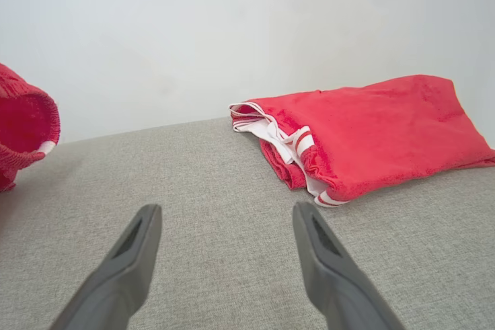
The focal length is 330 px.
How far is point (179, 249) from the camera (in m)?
0.22
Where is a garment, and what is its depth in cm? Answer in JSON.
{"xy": [353, 140], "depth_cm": 27.3}
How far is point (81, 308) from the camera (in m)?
0.07
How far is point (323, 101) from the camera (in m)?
0.34
